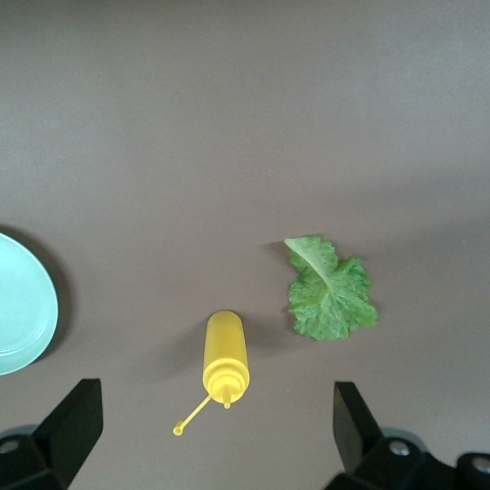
Identify whether the green lettuce leaf at (330, 305) is left or right of the gripper in the image.
Answer: Right, that's it.
Under 14 cm from my fingertips to the yellow squeeze bottle at (226, 378)? Answer yes or no.
Answer: no
How deep is the green lettuce leaf at (330, 305) relative to the fingertips, in the gripper's pointing direction?
Answer: Approximately 35.0 cm.
